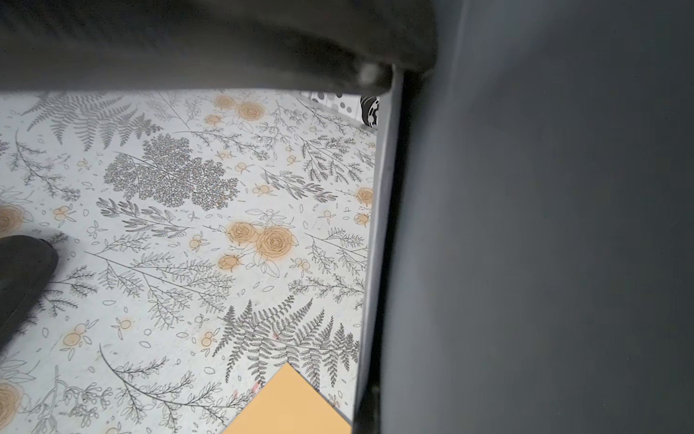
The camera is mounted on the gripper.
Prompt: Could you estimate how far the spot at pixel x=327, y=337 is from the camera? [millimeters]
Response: approx. 350mm

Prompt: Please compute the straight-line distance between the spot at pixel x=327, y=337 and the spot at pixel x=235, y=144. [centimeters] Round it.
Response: approx. 29cm

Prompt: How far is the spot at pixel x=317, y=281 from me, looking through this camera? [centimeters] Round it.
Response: approx. 38cm

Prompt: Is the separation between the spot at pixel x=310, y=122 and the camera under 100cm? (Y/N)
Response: Y

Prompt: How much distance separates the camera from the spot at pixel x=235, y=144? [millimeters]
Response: approx. 476mm

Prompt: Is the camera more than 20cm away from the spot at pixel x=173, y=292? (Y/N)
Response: Y

